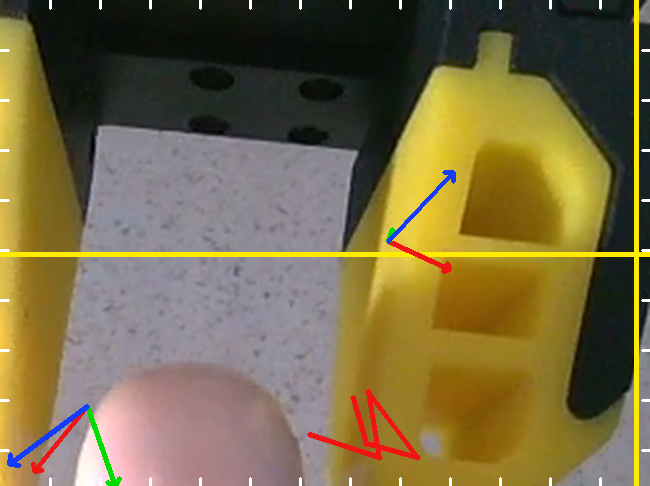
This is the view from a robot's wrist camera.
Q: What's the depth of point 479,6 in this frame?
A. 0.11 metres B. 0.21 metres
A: A
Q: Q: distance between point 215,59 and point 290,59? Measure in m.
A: 0.01 metres
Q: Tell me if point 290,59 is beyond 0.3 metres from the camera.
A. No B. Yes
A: A
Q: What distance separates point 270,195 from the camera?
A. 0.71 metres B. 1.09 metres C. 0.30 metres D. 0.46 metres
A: D
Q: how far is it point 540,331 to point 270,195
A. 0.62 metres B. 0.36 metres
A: B
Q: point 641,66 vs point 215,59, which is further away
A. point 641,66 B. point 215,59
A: B
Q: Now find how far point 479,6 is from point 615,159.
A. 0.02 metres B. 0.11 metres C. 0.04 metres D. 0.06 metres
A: A
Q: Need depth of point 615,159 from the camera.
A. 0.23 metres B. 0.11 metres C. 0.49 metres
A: B
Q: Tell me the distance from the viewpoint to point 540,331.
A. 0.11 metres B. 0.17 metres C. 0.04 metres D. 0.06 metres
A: A
